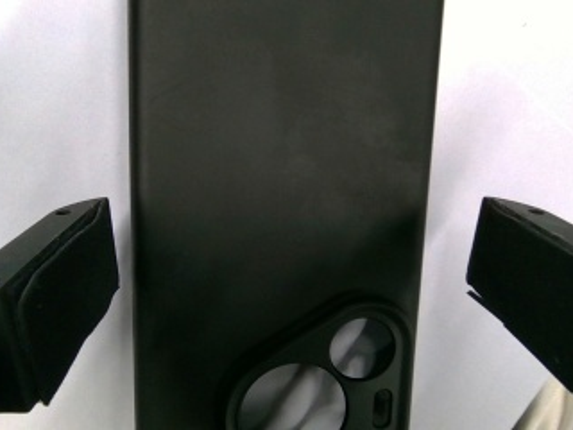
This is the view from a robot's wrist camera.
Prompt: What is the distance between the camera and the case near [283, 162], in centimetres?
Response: 8.9 cm

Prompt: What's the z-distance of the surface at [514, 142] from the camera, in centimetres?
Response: 12.0 cm

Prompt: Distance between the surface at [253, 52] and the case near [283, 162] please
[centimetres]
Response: 2.5 cm

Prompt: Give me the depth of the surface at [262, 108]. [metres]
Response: 0.087 m

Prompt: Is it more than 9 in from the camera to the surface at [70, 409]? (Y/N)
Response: N

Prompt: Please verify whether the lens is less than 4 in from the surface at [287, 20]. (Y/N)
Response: Y

